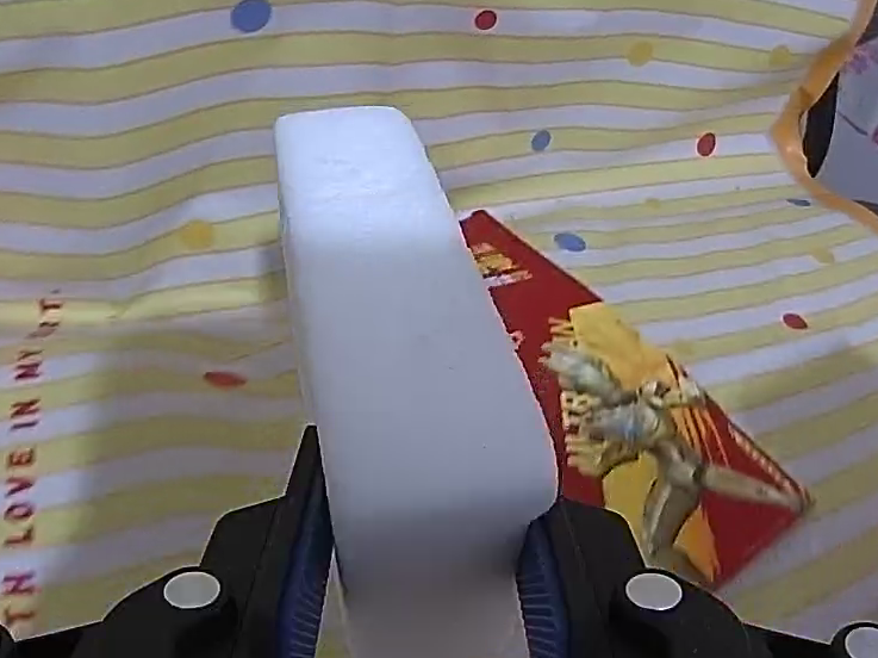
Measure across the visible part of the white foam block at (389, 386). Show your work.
Physical span ≈ 3.0 cm
Opposite edges: (306, 402), (521, 362)
Apparent span = sqrt((521 - 306)^2 + (402 - 362)^2) = 219 px
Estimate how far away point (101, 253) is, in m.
0.279
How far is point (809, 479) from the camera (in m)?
0.229
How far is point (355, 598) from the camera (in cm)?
9.4
